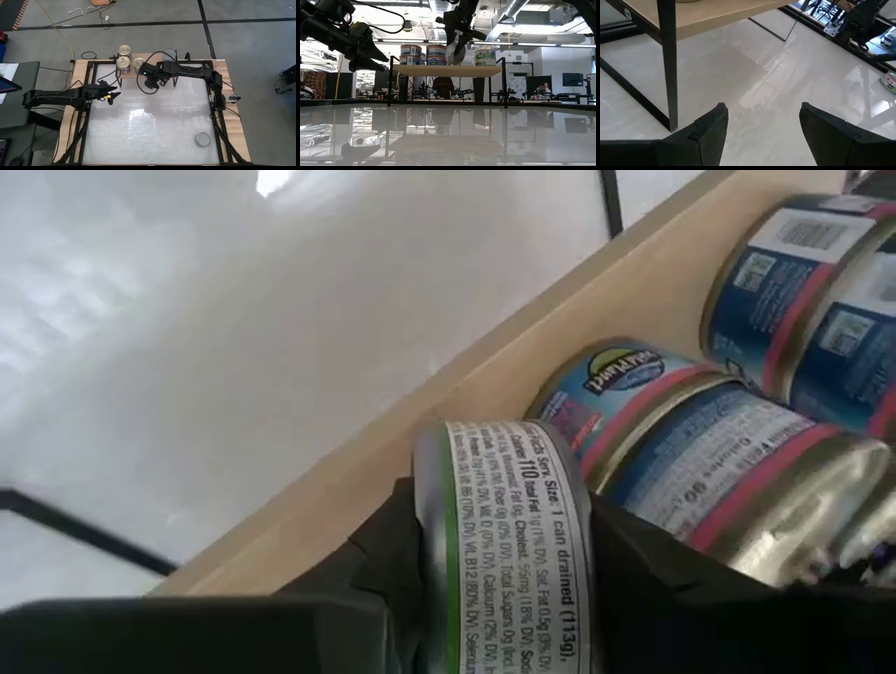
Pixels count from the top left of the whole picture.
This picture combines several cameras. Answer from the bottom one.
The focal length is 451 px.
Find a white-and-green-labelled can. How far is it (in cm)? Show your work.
Location: (511, 548)
Opposite edges: (426, 549), (590, 547)
Span in the image = √((590 − 426)² + (549 − 547)²) = 164 px
True span ≈ 3.1 cm
Depth = focal length × true span / span in the image = 451 × 3.1 / 164 = 8.5 cm
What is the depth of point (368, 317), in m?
0.28
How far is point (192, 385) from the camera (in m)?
0.24
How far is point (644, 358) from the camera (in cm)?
15.8
